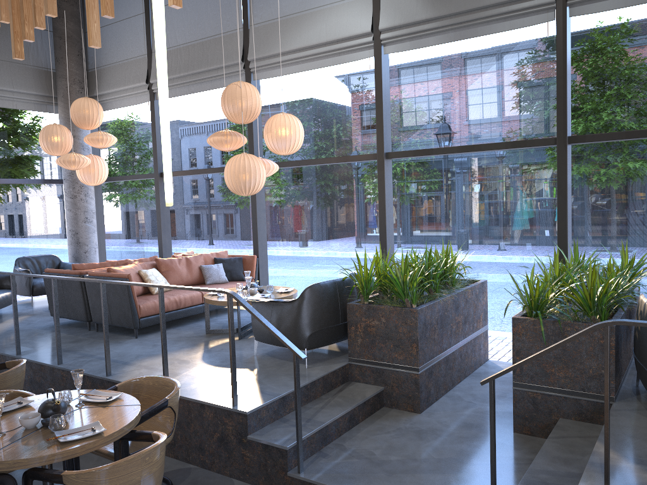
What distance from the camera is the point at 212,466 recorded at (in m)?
4.23

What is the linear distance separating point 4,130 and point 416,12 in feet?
23.2

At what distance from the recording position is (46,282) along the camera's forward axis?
7.12 meters

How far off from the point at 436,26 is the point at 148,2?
5.03m

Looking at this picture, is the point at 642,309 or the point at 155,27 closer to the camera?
the point at 155,27

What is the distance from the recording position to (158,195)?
913 cm

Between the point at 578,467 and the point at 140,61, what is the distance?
849cm

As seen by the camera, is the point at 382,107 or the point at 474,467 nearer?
the point at 474,467

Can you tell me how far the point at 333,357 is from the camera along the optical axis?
5.29 meters

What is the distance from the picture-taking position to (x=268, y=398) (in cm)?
422

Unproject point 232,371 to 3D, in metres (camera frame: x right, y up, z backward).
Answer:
(-0.66, -0.94, -4.06)

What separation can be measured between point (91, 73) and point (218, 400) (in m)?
7.76

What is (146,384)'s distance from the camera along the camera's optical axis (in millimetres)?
4174

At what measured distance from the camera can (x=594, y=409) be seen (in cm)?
398

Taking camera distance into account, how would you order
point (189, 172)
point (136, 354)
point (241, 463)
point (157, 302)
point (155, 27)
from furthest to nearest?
point (189, 172)
point (157, 302)
point (136, 354)
point (241, 463)
point (155, 27)

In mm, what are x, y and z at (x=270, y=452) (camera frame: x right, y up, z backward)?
(-366, -1458, -3888)

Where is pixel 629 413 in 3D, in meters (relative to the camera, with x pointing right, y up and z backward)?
(2.02, -1.13, -3.70)

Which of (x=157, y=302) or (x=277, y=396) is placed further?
(x=157, y=302)

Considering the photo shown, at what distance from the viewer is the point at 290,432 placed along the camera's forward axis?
403cm

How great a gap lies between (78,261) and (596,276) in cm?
849

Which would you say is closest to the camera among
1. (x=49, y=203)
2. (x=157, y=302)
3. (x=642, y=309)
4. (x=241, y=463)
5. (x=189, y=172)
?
(x=642, y=309)

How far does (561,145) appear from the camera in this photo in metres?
5.65

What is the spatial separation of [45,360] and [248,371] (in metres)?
2.17
